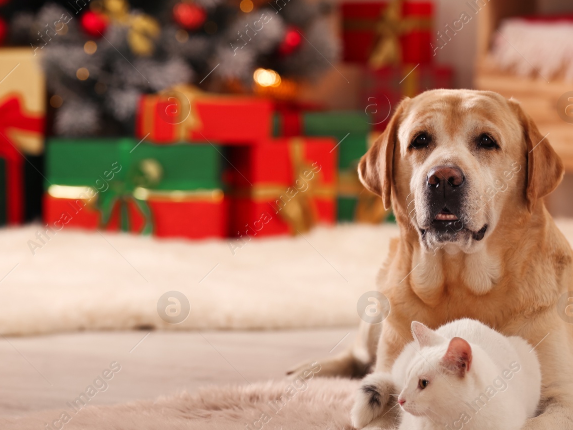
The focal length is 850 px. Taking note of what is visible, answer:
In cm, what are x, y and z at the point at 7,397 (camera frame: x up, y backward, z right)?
(-44, -204, -67)

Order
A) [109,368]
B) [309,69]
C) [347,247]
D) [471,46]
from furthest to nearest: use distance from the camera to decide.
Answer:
1. [471,46]
2. [309,69]
3. [347,247]
4. [109,368]

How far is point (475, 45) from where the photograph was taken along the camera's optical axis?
203 inches

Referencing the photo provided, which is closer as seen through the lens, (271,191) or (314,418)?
(314,418)

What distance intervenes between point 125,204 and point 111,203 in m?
0.07

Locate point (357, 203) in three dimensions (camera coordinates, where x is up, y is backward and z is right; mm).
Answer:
(55, -4142, 346)

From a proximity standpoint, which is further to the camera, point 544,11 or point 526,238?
point 544,11

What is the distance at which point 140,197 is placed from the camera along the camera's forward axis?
3956 mm

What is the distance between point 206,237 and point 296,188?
1.59 feet

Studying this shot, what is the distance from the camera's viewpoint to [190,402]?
6.11ft

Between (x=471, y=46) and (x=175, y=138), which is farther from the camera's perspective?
(x=471, y=46)

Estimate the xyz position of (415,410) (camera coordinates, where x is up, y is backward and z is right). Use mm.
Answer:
(-337, -1473, 223)

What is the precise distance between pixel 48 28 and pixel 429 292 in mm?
2768

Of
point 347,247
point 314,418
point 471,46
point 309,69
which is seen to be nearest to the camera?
point 314,418

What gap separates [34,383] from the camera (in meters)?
2.16

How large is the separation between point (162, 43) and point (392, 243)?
234 cm

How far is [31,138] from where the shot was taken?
4.13 meters

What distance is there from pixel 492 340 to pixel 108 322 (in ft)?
4.93

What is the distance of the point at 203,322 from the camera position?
275 centimetres

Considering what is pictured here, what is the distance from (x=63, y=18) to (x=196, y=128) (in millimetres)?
803

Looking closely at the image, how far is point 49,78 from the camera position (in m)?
3.90

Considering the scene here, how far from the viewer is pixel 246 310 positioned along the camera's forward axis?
2.79 meters

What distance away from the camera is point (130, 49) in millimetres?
3909
